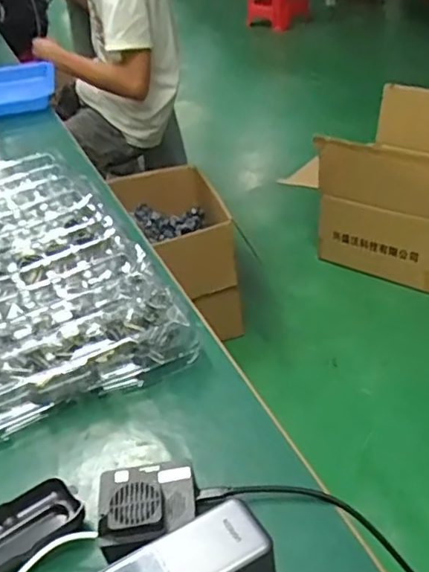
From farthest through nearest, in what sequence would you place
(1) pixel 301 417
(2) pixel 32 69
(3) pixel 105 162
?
1. (3) pixel 105 162
2. (1) pixel 301 417
3. (2) pixel 32 69

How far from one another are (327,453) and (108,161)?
100.4cm

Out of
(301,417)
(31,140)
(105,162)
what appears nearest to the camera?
(31,140)

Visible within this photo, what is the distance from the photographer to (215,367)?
0.612 metres

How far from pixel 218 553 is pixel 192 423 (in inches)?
6.80

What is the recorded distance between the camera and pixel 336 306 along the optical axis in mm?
1799

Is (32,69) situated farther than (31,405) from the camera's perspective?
Yes

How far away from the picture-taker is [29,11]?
1916mm

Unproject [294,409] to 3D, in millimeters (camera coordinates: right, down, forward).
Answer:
(218, 339, 1561)

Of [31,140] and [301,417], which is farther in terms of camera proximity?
[301,417]

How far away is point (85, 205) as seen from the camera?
732 mm

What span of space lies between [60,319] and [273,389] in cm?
108.9

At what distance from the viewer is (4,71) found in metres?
1.393

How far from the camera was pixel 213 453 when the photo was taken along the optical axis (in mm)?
513

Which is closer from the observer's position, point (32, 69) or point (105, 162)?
point (32, 69)

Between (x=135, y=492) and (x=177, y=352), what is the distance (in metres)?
0.194

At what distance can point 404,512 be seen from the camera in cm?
121.8

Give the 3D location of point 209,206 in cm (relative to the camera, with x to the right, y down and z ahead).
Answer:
(-1.4, -22.3, 180.7)

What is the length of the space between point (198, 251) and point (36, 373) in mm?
1083

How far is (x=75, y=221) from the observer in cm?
72.7

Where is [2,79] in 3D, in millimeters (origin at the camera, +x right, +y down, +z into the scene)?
(-454, -428, 1380)

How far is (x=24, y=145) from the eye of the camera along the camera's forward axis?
111.4 centimetres

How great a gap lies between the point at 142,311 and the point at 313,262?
154.1 cm
